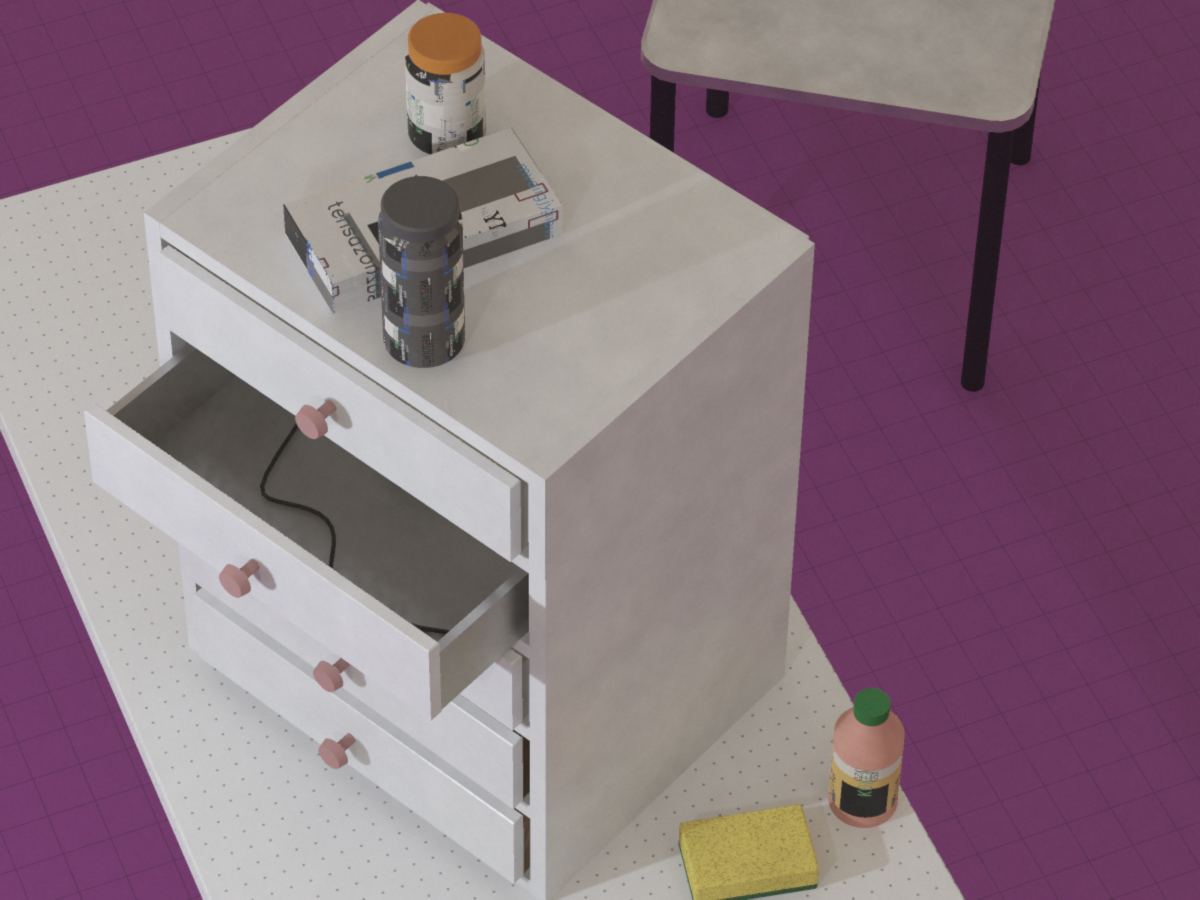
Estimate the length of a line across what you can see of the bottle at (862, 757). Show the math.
Real size ≈ 5.7 cm
Opposite edges: (832, 754), (901, 761)
Size in the image = √((901 - 832)² + (761 - 754)²) = 69 px
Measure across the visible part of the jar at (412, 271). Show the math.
Real size ≈ 6.1 cm
Opposite edges: (380, 272), (463, 271)
Size in the image = √((463 - 380)² + (272 - 271)²) = 83 px
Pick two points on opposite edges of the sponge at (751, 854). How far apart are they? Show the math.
Real size ≈ 10.9 cm
Opposite edges: (684, 865), (812, 845)
Size in the image = √((812 - 684)² + (865 - 845)²) = 130 px
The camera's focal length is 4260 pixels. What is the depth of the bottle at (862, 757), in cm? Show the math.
Depth = focal length · real size / size in the image = 4260 · 5.7 / 69 = 351.9 cm
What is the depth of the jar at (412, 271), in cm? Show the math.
Depth = focal length · real size / size in the image = 4260 · 6.1 / 83 = 313.1 cm
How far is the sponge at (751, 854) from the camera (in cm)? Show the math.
Depth = focal length · real size / size in the image = 4260 · 10.9 / 130 = 357.2 cm
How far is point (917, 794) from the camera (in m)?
4.628
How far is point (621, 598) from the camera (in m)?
3.340
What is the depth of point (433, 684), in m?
3.212
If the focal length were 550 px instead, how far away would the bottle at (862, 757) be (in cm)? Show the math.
Depth = focal length · real size / size in the image = 550 · 5.7 / 69 = 45.4 cm
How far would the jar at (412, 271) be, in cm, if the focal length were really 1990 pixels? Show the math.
Depth = focal length · real size / size in the image = 1990 · 6.1 / 83 = 146.3 cm
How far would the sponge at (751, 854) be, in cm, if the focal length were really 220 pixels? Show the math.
Depth = focal length · real size / size in the image = 220 · 10.9 / 130 = 18.4 cm
